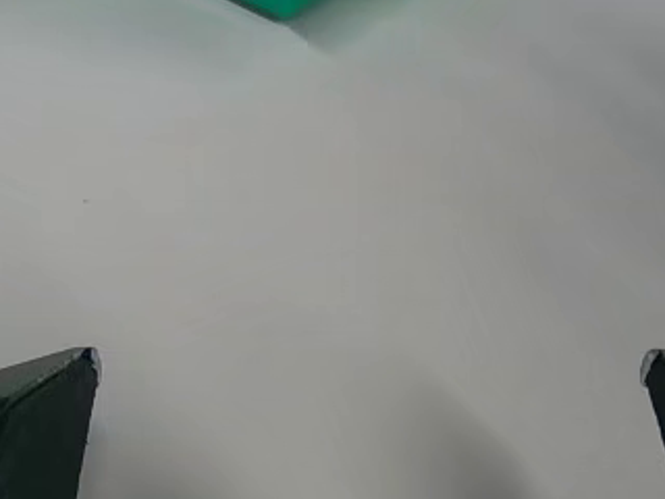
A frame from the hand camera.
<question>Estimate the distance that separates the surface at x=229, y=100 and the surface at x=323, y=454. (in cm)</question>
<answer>Between the surface at x=229, y=100 and the surface at x=323, y=454, the distance is 10.1 cm.</answer>
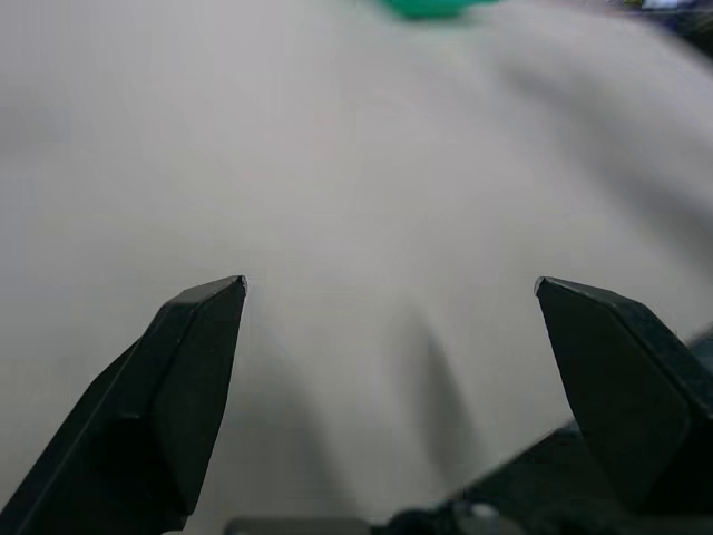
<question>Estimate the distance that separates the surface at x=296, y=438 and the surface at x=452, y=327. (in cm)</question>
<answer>Between the surface at x=296, y=438 and the surface at x=452, y=327, the distance is 6.7 cm.</answer>
